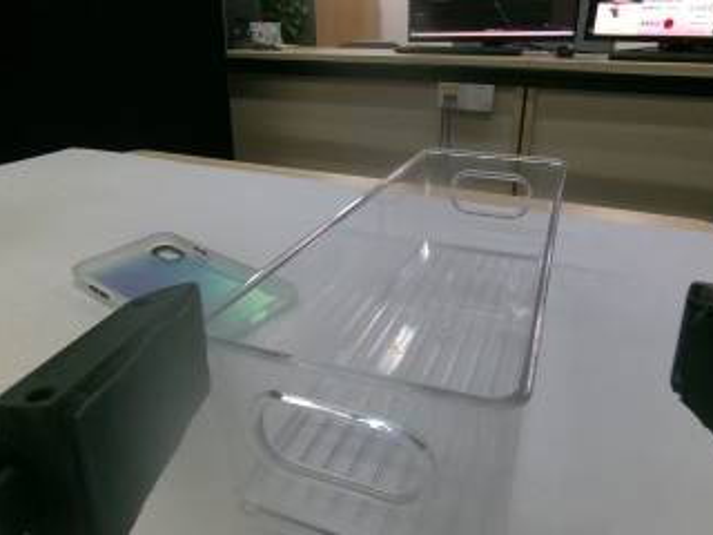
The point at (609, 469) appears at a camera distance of 7.1 in.
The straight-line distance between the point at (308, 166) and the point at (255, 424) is 65.7 in.
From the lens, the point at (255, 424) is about 5.9 in away.
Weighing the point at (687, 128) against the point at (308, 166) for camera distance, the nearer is the point at (687, 128).
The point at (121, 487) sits 2.6 in from the camera.
